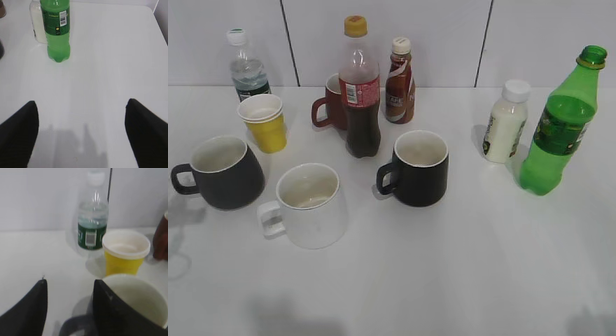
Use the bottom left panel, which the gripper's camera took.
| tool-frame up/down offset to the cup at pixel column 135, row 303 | Down by 0.070 m. |
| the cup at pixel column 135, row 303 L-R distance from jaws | Right by 0.085 m. |
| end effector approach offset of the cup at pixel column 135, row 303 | 0.081 m. |
